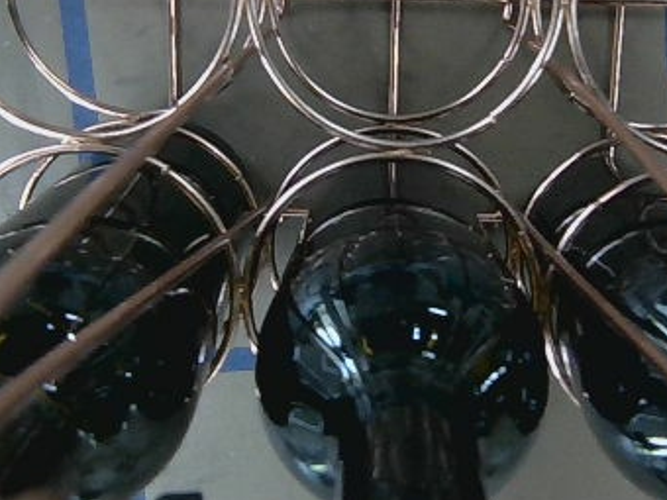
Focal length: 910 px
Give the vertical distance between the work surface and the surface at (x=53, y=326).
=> Its height is 172 mm.
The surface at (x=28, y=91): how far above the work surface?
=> It's 0 mm up.
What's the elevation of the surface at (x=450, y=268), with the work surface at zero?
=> It's 158 mm up.
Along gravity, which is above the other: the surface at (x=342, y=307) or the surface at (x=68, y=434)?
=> It's the surface at (x=68, y=434).
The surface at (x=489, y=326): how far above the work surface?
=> It's 168 mm up.
